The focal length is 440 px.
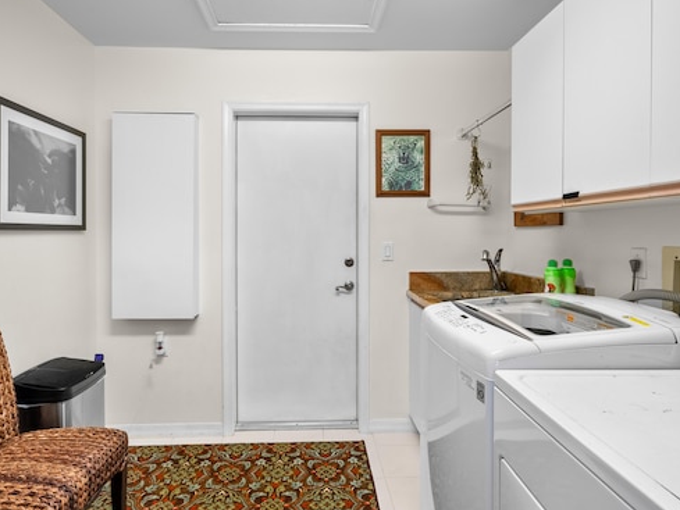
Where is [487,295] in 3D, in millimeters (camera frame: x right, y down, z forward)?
(830, 225, 2535)

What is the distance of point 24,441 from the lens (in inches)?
61.7

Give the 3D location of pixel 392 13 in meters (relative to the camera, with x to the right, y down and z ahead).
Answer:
(0.26, -1.19, 2.15)

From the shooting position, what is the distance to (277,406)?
9.12 ft

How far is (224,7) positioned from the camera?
6.78ft

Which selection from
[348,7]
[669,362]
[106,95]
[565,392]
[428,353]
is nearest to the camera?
[565,392]

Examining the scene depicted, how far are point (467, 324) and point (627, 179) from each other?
1.96ft

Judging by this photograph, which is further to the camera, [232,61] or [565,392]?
[232,61]

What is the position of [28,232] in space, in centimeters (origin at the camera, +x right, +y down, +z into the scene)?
(-141, -10, 197)

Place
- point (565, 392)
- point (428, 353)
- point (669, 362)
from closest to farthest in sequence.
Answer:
1. point (565, 392)
2. point (669, 362)
3. point (428, 353)

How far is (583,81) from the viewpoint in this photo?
141 centimetres

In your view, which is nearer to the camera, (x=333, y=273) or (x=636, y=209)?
(x=636, y=209)

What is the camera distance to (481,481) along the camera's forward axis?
1143 millimetres

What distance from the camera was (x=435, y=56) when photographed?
2632 millimetres

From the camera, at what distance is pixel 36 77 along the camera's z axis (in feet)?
6.56

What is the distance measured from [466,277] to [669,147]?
1656 millimetres

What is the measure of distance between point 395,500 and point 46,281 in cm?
193

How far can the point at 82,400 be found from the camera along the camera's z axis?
1.95m

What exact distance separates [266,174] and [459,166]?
1177 mm

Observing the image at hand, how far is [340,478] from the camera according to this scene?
2.21 metres

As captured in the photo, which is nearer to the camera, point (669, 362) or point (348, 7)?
point (669, 362)

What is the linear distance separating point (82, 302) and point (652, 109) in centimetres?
265

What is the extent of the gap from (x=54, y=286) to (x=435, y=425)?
1.90m
